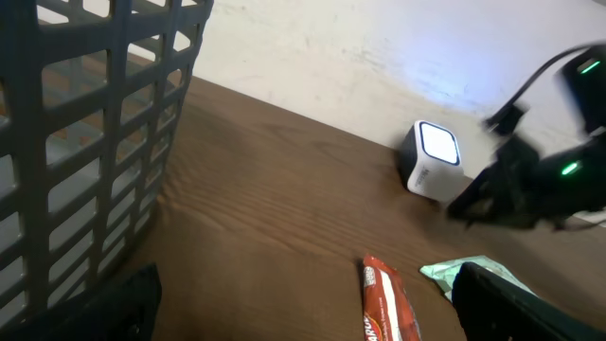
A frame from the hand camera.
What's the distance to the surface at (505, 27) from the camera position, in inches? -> Approximately 19.6 inches.
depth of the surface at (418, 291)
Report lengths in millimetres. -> The depth is 338 millimetres.
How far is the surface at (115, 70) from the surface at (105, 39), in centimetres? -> Around 1.5 centimetres, point to point.
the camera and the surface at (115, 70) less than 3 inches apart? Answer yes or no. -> no
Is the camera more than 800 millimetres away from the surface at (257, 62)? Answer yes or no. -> no
